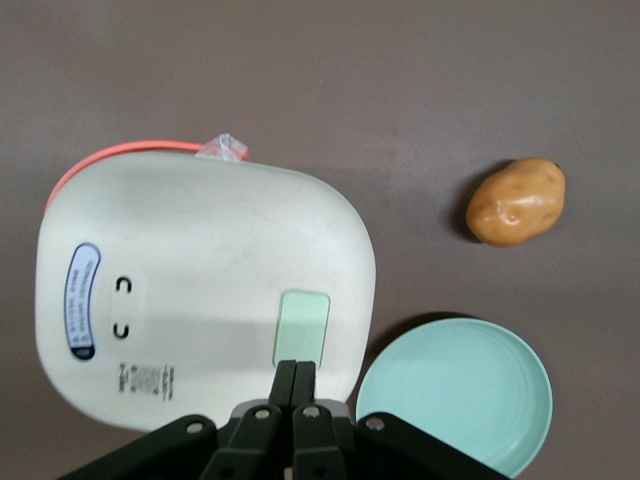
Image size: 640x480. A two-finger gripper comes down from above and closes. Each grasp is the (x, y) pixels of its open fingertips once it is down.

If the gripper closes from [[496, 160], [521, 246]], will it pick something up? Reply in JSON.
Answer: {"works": true}

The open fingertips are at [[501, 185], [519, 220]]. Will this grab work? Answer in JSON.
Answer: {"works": false, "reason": "too_narrow"}

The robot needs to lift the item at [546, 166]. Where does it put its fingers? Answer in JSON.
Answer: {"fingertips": [[491, 160], [529, 244]]}

